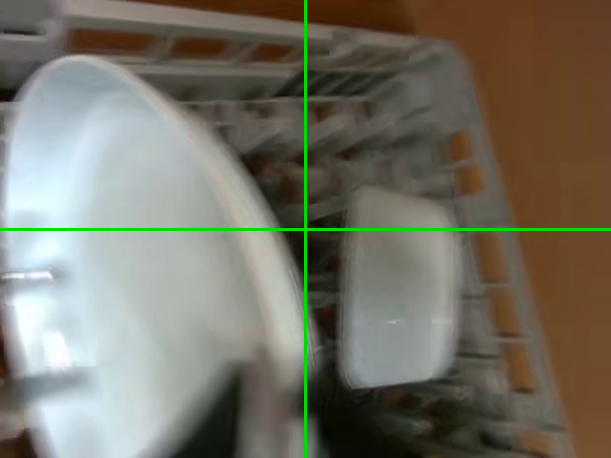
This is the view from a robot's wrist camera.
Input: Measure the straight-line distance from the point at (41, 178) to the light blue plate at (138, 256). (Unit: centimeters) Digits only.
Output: 5
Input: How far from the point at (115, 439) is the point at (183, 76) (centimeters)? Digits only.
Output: 20
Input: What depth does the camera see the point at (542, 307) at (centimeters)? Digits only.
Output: 46
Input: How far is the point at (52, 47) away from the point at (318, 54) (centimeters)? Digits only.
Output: 17
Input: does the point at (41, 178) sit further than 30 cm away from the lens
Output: no
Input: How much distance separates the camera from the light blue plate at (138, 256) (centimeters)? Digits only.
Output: 14
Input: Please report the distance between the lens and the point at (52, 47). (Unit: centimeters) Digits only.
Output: 19
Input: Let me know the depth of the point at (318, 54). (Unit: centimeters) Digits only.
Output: 29
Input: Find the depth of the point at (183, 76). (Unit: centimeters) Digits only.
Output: 25
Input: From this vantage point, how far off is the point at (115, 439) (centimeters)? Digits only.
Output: 17
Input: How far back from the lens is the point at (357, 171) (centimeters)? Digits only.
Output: 37
